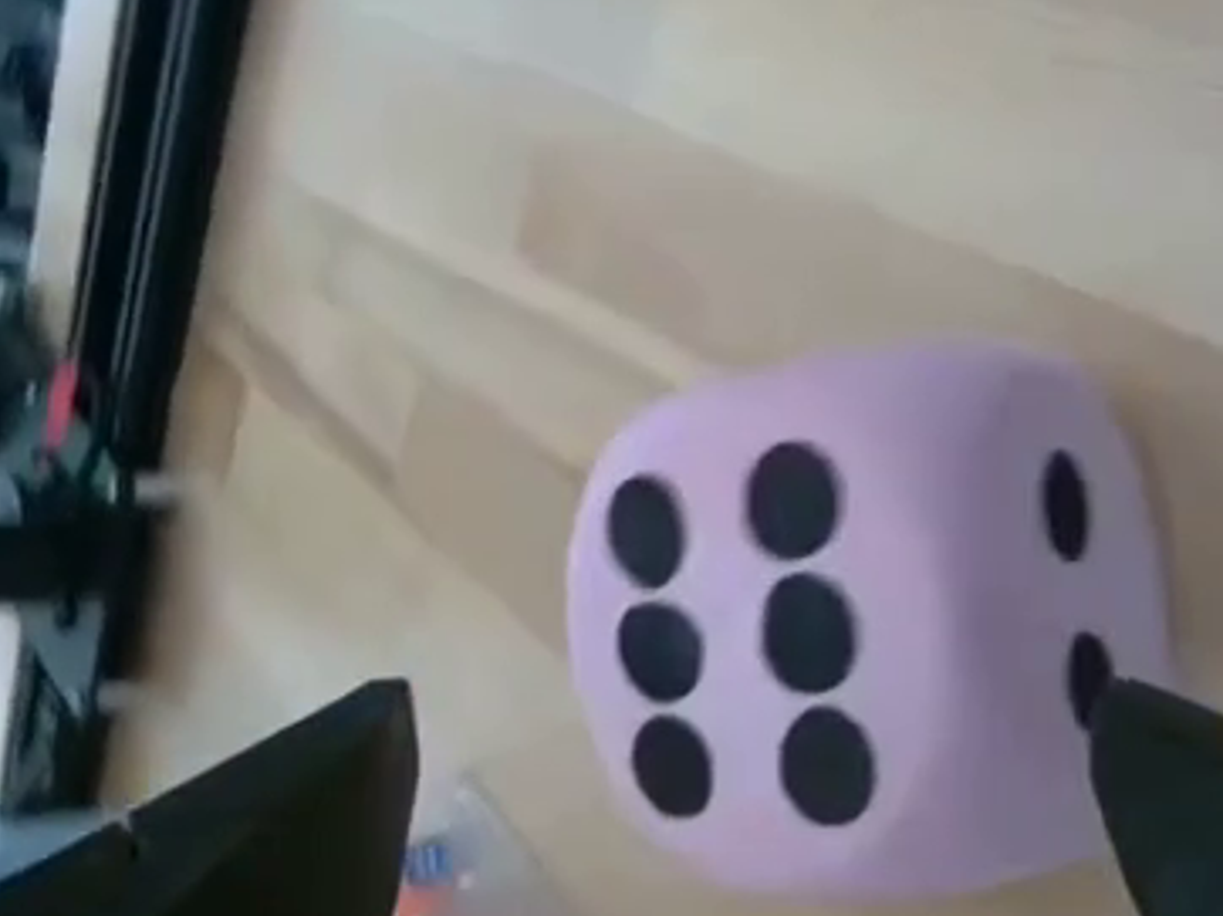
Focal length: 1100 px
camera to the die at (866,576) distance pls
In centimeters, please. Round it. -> 15 centimeters
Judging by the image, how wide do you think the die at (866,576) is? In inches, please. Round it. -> 4 inches
